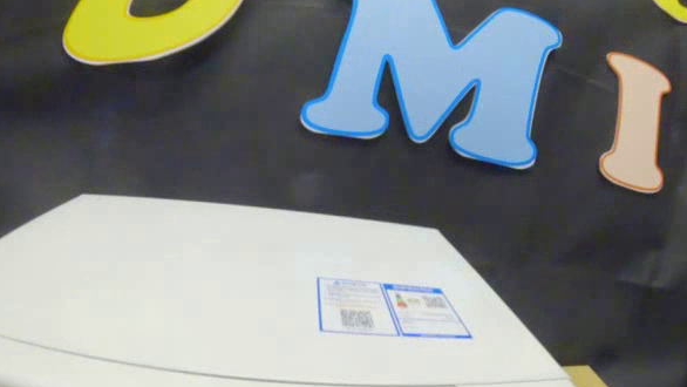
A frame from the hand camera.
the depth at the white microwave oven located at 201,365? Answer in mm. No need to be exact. 143
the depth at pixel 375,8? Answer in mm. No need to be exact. 487
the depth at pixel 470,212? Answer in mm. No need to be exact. 551
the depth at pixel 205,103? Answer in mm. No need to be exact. 479
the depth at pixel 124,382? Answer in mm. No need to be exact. 122
